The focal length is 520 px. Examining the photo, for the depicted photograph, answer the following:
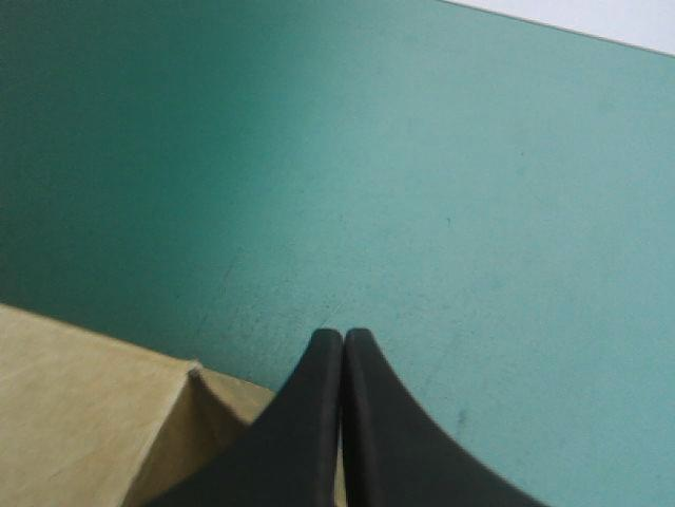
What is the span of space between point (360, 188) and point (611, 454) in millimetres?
257

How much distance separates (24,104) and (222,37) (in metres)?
0.171

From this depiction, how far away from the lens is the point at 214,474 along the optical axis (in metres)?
0.065

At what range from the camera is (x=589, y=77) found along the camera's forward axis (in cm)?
46.8

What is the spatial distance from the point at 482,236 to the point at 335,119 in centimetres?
15.4

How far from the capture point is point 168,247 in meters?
0.395

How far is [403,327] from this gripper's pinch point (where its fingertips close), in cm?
26.6

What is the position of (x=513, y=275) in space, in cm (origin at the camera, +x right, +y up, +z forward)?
(13.5, -3.5, 39.9)

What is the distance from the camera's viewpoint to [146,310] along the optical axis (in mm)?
378

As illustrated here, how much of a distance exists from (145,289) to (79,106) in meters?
0.170

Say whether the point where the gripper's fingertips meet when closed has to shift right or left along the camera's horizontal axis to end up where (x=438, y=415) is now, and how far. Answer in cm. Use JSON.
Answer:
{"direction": "right", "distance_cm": 6.9}

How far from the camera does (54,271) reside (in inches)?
15.15

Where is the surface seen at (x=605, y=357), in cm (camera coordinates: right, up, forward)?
(19.5, -9.3, 38.0)

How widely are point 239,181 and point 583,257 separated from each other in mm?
275

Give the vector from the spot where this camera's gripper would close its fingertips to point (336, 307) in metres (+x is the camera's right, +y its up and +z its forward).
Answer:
(-0.001, -0.026, 0.261)

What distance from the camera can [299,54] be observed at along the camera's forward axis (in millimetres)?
459

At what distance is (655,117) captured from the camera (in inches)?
17.89

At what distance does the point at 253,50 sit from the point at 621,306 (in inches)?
14.31

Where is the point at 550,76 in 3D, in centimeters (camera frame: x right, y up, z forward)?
(19.0, 13.5, 46.6)

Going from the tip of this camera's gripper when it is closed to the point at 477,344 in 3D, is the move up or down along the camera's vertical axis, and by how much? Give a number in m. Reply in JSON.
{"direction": "down", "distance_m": 0.052}

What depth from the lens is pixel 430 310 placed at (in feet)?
1.267

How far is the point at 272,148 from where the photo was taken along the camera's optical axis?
0.427 metres
